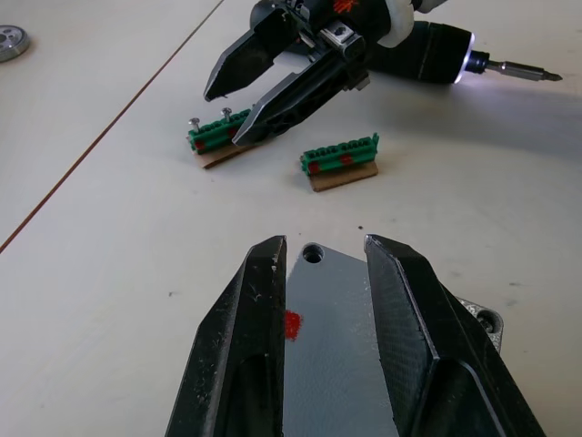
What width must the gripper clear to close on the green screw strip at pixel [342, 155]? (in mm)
Approximately 14 millimeters.

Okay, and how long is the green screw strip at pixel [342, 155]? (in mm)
I'd say 48 millimeters.

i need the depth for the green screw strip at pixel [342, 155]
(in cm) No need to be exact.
Roughly 22 centimeters from the viewpoint.

